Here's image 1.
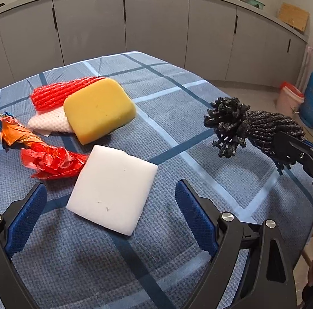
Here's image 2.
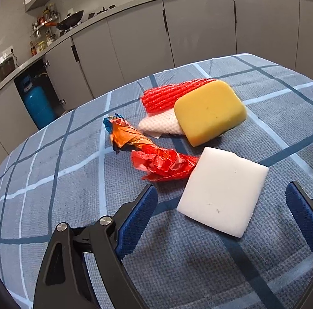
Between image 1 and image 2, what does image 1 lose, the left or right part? Left
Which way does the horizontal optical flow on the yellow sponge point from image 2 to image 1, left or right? Left
